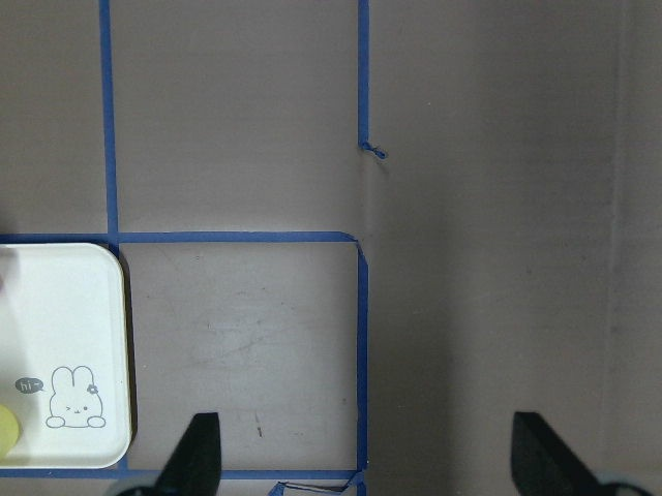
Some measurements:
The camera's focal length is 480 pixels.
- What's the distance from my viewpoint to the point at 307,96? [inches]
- 17.6 inches.
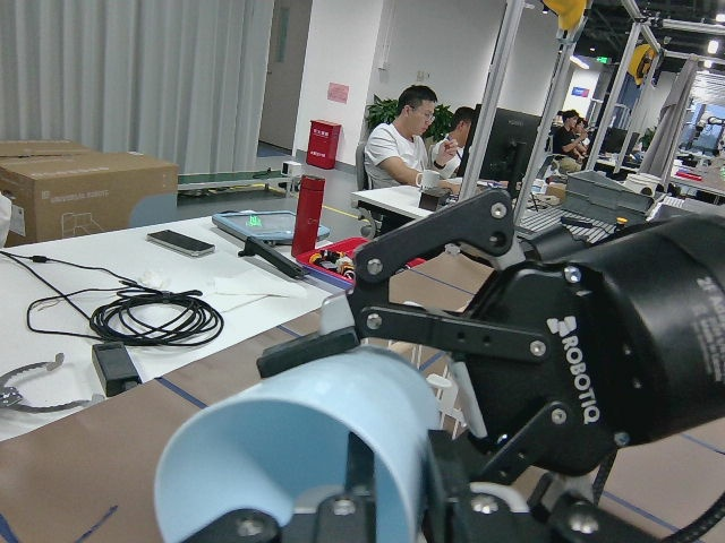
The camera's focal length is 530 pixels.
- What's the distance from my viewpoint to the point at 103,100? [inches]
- 140.0 inches.
